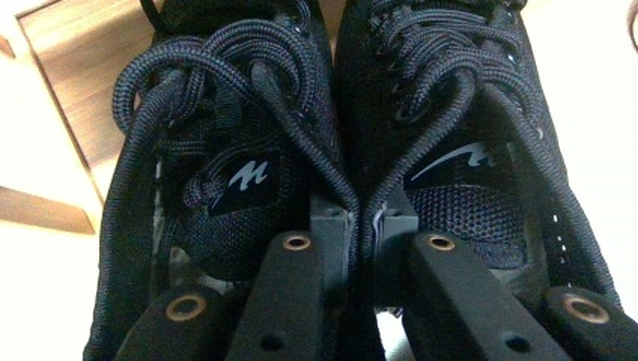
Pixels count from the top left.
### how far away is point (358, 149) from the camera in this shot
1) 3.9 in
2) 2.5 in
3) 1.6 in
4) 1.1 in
1

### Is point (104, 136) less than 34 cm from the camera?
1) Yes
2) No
1

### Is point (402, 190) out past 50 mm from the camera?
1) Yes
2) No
1

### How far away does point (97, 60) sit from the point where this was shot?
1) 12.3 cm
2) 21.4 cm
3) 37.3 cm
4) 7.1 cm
2

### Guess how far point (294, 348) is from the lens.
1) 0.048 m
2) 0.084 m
1

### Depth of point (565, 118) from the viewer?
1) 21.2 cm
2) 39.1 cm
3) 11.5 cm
1

